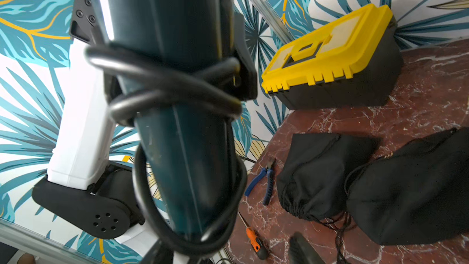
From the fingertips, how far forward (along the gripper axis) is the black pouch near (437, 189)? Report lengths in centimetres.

~12.5 centimetres

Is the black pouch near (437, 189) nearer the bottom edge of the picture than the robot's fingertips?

no

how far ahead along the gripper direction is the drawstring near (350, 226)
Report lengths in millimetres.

~202 millimetres

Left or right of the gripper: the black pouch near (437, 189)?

right

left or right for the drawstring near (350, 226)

right

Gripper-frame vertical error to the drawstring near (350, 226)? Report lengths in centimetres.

down 23.9 centimetres

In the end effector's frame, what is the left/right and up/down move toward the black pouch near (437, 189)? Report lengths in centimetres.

right 25.7 centimetres / down 8.1 centimetres

